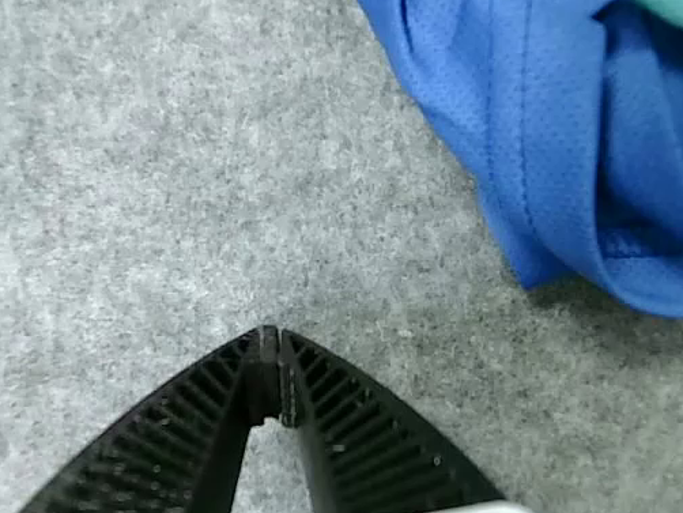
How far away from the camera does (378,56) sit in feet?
0.449

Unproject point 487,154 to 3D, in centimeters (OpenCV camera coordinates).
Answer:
(2.4, -1.7, 10.4)

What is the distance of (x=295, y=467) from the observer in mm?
132

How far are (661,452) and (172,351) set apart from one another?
0.102m

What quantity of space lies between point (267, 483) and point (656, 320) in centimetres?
8.6

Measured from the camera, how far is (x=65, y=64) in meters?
0.140

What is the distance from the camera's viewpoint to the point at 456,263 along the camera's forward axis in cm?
13.3

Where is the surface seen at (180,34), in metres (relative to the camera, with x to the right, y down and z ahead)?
(-0.037, -0.051, 0.139)

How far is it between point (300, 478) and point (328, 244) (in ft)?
0.164

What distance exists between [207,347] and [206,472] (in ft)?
0.153

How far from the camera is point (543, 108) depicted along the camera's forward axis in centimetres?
9.7

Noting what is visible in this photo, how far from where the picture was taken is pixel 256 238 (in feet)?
0.443

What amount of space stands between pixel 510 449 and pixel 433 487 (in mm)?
49

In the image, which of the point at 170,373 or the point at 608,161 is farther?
the point at 170,373

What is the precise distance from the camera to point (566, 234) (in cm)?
10.2

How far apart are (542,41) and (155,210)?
0.281ft

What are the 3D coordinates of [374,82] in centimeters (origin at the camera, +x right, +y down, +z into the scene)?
(0.7, -3.8, 13.6)

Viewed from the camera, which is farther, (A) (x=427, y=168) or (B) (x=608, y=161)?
(A) (x=427, y=168)

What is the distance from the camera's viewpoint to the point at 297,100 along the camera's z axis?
0.137 metres

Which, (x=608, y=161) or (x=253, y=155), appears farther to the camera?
(x=253, y=155)

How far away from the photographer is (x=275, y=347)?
0.399 feet
